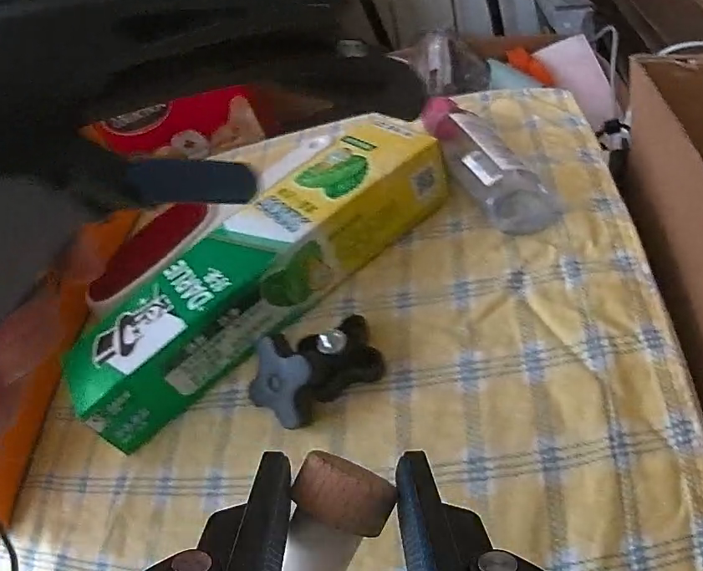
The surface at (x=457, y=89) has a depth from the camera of 637 mm.
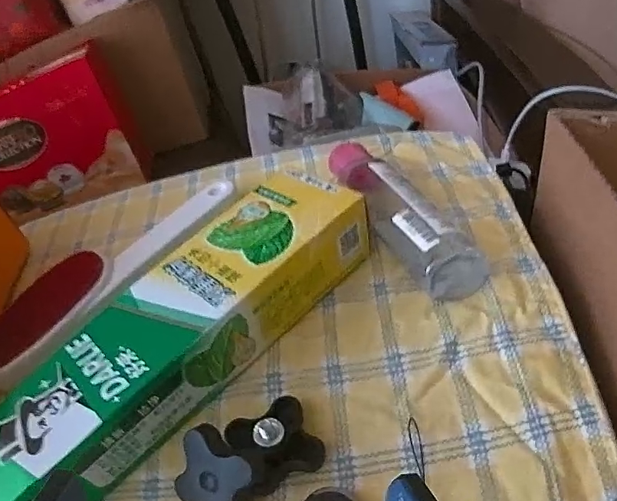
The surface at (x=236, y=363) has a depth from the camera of 212 mm.
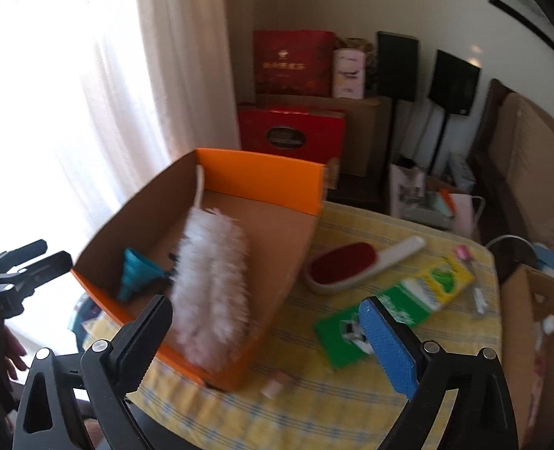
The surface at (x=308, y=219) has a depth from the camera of 369 mm.
